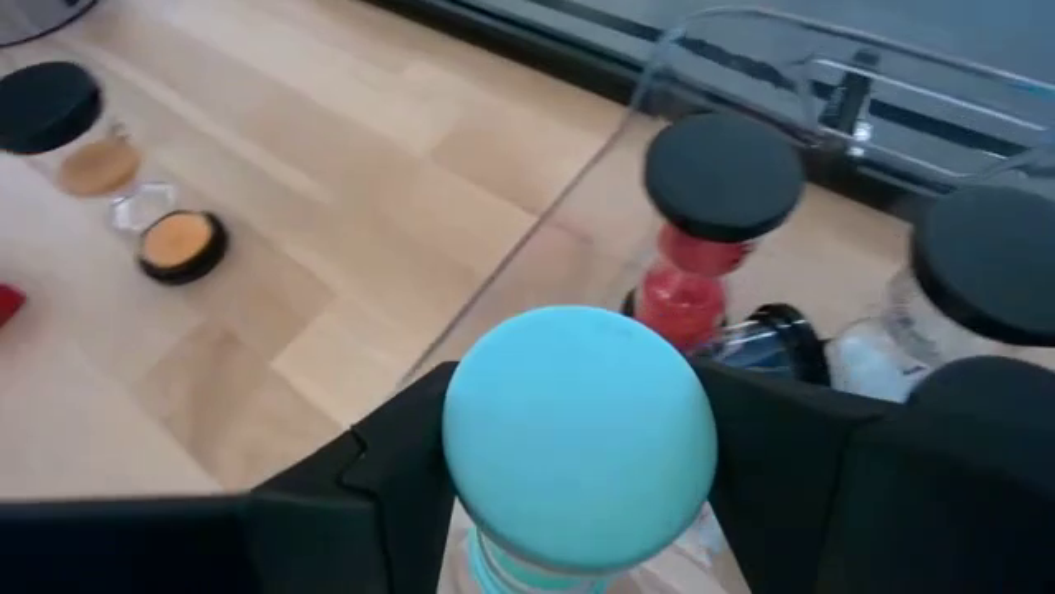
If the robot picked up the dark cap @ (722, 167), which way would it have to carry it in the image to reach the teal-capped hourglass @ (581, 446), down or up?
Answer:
down
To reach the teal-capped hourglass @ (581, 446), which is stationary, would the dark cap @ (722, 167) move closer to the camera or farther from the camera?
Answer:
closer
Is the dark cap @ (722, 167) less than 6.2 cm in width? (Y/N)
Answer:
Y
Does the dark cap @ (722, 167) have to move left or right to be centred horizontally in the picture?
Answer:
left
